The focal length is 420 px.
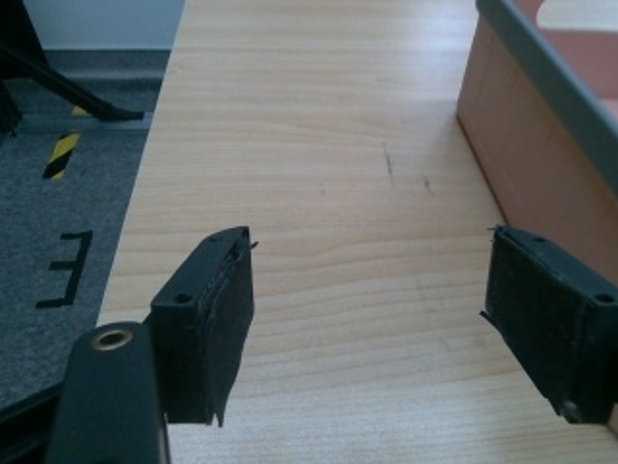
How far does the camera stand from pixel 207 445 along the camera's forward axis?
155 mm

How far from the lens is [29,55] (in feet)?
3.63

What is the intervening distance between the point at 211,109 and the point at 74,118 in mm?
1142

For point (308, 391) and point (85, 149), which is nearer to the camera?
point (308, 391)

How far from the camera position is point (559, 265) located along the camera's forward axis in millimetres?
78

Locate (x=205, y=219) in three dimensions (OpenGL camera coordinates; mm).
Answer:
(-55, 7, -226)

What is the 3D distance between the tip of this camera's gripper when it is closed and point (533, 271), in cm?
4.4

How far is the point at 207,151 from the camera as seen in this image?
262mm

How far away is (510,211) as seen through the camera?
0.22 m

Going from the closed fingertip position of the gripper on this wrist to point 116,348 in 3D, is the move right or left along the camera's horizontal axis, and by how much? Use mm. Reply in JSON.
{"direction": "left", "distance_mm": 44}

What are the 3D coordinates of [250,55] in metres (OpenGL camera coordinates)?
(-0.048, 0.144, -0.342)

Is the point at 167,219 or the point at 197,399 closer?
the point at 197,399

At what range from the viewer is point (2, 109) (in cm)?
114.3

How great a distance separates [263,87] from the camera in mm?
312

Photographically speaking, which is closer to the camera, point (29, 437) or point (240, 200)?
point (29, 437)

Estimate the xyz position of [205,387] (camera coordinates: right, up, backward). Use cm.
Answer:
(-1.8, -2.6, -7.2)

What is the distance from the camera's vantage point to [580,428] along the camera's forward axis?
161 millimetres

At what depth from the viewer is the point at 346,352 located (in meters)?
0.18

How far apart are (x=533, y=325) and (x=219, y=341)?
0.06 meters

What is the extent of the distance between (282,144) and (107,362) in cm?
22.1

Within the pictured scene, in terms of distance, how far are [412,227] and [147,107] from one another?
4.003 feet

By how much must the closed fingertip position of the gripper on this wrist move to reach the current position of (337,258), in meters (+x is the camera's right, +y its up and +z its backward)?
(0.000, -0.006, -0.099)

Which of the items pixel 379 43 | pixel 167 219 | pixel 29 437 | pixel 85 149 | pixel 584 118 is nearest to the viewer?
pixel 29 437

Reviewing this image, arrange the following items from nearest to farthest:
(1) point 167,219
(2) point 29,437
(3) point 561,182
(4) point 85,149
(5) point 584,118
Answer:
(2) point 29,437 → (5) point 584,118 → (3) point 561,182 → (1) point 167,219 → (4) point 85,149

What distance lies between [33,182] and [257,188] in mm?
1050

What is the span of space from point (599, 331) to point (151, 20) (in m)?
1.49

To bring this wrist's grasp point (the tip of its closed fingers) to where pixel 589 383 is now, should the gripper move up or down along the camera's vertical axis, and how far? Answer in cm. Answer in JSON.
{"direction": "down", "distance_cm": 1.9}
